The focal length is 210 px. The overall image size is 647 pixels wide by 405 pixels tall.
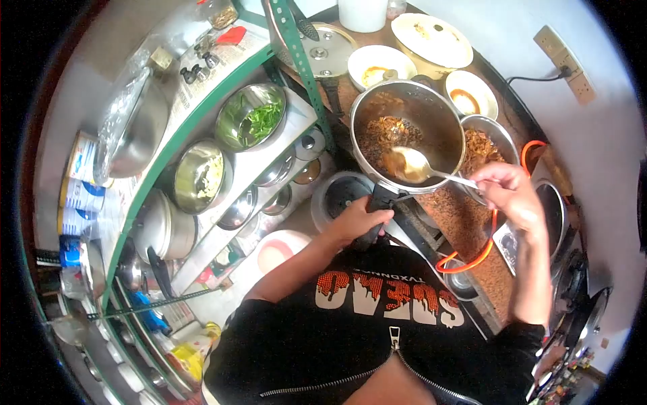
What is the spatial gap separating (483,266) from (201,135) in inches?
43.65

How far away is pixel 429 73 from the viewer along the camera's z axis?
0.477 metres

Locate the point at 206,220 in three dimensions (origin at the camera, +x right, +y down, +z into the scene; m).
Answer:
(-0.489, 0.059, 0.676)

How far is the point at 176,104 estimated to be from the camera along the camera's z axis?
0.961 feet

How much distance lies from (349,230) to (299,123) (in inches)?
18.77

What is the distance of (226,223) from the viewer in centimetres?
87.0

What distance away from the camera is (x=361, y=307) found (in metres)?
0.238

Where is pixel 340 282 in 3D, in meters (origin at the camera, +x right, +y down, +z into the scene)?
(0.006, 0.106, 0.270)

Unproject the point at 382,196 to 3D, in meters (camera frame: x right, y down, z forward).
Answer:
(0.090, -0.017, 0.397)

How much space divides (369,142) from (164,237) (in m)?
0.695

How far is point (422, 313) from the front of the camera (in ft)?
0.748

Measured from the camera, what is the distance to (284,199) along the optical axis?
1112mm

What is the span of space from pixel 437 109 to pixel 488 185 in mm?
409

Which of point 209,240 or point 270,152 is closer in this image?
point 270,152

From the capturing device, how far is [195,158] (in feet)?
2.148

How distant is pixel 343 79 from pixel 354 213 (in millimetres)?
442

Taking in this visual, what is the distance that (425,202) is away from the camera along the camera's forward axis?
20.89 inches

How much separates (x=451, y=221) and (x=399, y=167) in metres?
0.379

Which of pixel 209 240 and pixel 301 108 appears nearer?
pixel 301 108

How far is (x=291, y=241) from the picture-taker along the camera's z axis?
3.015ft
